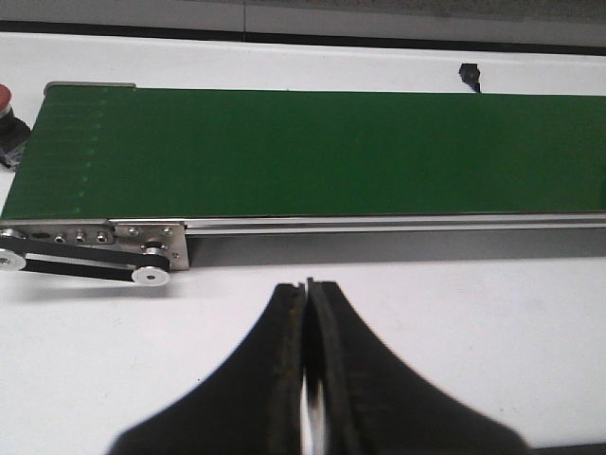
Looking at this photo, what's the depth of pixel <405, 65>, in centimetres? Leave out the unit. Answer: 60.2
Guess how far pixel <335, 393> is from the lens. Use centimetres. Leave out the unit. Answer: 7.2
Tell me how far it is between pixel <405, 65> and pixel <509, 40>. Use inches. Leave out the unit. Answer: 6.3
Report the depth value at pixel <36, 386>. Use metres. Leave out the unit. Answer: 0.329
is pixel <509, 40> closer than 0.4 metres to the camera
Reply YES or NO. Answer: NO
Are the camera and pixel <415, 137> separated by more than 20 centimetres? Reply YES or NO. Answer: YES
